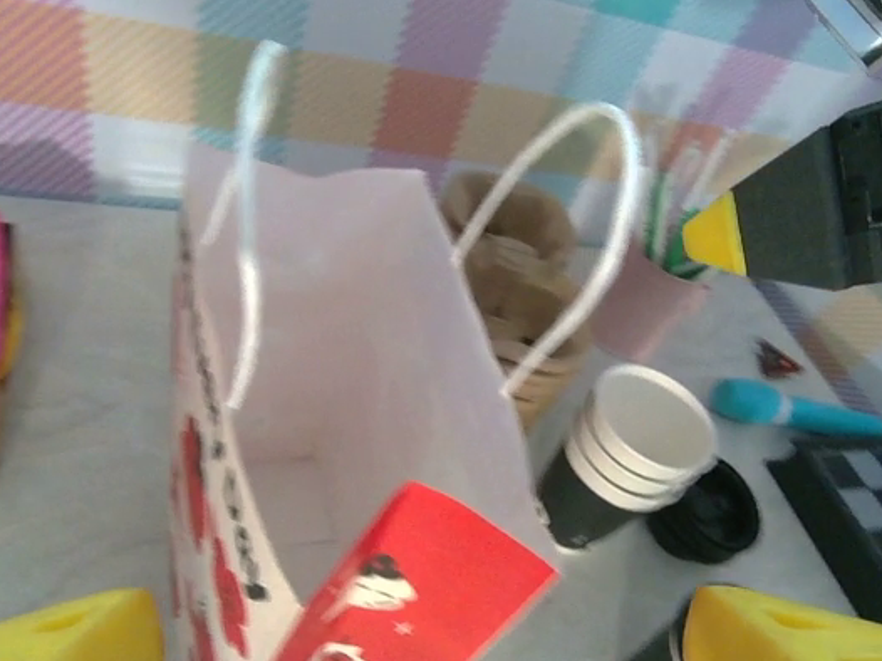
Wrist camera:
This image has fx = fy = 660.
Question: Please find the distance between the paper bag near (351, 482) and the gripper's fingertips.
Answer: around 351 mm

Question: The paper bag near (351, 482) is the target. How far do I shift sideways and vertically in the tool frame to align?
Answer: 44 mm left, 184 mm down

